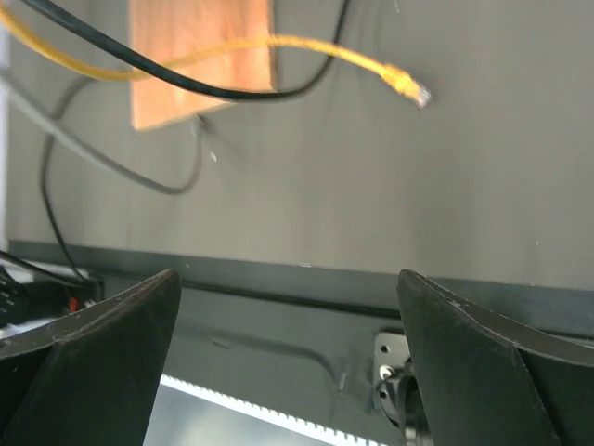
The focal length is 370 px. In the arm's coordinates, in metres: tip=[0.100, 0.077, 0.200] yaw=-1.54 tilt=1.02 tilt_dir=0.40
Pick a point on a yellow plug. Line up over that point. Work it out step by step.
Yellow plug: at (396, 78)
Where the gripper would land: (404, 258)
Error right in the image ≈ 0.004 m
Error up in the image ≈ 0.148 m
Image right, in the arm's axes = (cos(yaw), sin(yaw)) = (cos(-1.54), sin(-1.54)) = (0.031, -1.000)
Image up, in the arm's axes = (-sin(yaw), cos(yaw)) = (1.000, 0.031)
Move = error right × image right + error up × image up = 0.004 × (0.031, -1.000) + 0.148 × (1.000, 0.031) = (0.148, 0.001) m
Goal = tip + move = (0.100, 0.077) + (0.148, 0.001) = (0.248, 0.078) m
Distance to move = √(0.148² + 0.001²) = 0.148 m
Lined up before the move (within 0.02 m)? 0.148 ≥ 0.02, so no
